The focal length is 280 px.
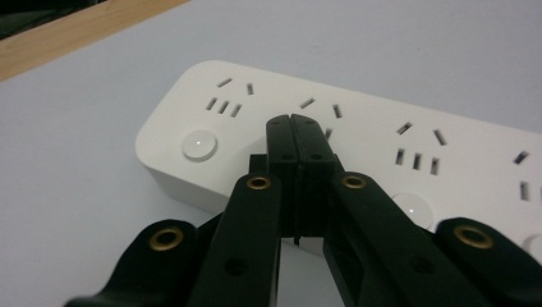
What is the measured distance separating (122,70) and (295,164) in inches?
6.84

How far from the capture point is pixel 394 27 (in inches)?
7.86

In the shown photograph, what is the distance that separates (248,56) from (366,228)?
0.530 ft

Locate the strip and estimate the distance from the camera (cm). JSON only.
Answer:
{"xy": [382, 147], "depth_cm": 11.1}

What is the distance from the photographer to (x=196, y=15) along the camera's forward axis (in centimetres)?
22.7

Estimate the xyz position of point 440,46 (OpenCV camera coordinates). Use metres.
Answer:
(0.115, -0.072, 0.185)

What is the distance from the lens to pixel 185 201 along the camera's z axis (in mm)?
134

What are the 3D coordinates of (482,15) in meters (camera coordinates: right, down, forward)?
(0.154, -0.099, 0.199)

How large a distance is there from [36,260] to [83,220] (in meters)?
0.03

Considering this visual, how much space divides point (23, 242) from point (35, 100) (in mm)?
104

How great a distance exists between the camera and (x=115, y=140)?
0.538 ft

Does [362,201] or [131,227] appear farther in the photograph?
[131,227]

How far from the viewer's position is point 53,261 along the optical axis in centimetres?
12.8

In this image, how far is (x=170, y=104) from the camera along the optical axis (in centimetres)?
13.2

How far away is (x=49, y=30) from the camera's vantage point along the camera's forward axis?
26.3 centimetres

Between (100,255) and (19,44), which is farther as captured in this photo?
(19,44)

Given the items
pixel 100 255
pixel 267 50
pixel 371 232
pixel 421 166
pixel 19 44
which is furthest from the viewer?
pixel 19 44

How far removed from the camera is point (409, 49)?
0.610 ft
